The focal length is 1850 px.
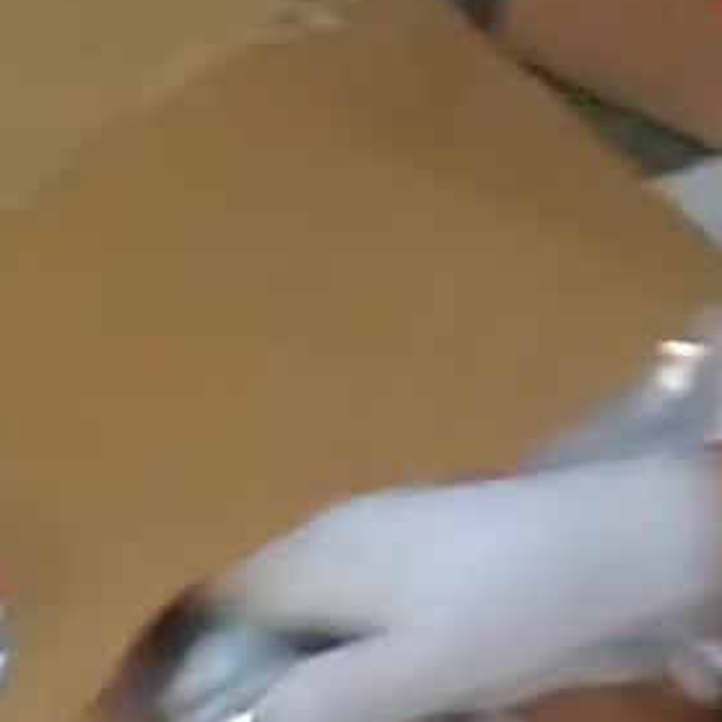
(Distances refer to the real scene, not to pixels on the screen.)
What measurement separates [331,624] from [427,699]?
0.103 feet

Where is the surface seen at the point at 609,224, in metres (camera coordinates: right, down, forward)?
(0.105, -0.057, 0.793)

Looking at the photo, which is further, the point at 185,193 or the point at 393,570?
the point at 185,193

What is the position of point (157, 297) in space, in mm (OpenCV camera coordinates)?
(-83, -26, 759)

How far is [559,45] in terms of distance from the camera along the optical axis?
31.79 inches

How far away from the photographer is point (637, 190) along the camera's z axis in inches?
31.43

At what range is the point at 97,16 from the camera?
795 mm

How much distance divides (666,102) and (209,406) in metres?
0.24

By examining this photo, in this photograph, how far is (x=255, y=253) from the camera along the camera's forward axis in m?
0.77

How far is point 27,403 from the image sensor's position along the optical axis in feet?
2.40

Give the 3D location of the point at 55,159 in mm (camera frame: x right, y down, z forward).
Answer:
(-129, -85, 785)

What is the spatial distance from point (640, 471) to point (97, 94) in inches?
15.53

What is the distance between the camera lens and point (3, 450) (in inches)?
28.56

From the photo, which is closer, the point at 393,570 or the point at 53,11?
the point at 393,570

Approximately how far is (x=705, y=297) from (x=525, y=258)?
0.255 ft

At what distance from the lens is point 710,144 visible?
0.81 metres

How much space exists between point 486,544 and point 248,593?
0.06 meters

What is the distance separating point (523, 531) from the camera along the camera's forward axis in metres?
0.47

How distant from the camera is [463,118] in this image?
808mm

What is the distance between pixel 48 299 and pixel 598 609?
1.128 ft

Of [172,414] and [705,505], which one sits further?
[172,414]
